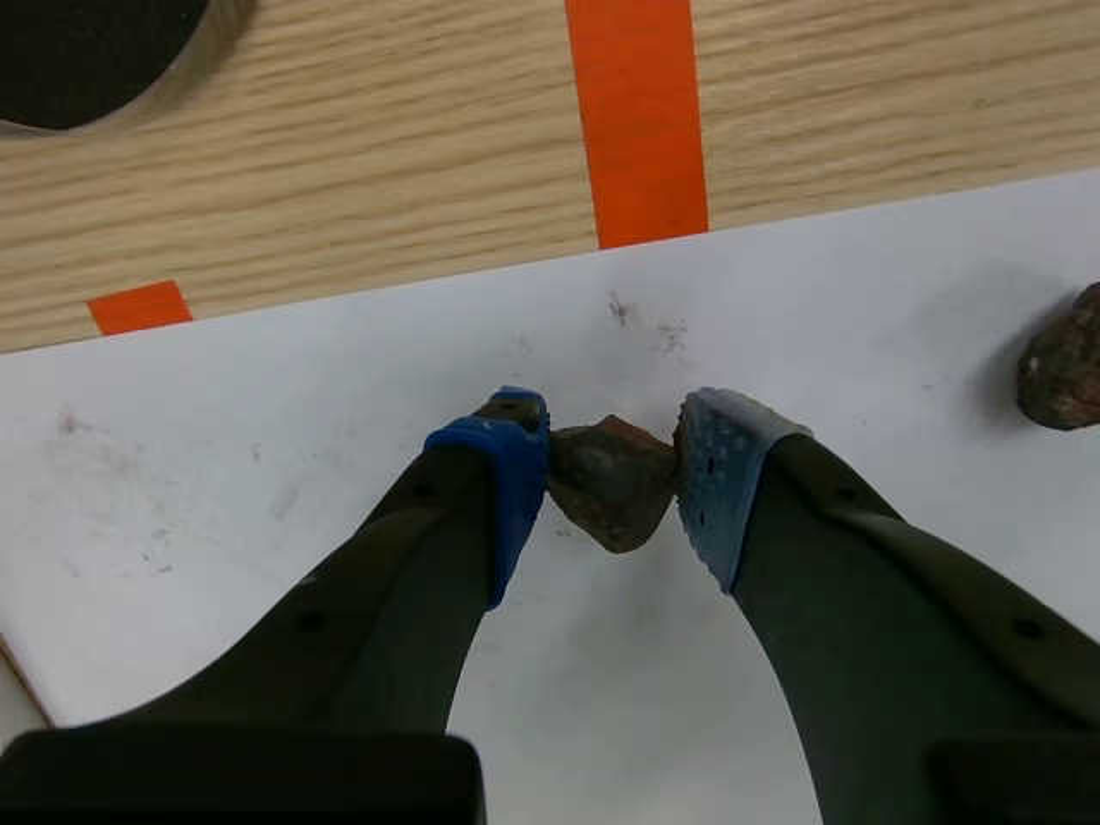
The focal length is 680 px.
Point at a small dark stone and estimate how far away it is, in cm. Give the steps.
Location: (612, 473)
Opposite edges: (550, 443), (662, 512)
Apparent span = √((662 - 550)² + (512 - 443)²) = 132 px
True span ≈ 2.7 cm
Distance from the camera = focal length · true span / apparent span = 680 · 2.7 / 132 = 13.9 cm
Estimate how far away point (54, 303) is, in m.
0.133
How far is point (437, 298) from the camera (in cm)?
12.9
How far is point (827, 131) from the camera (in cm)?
11.4
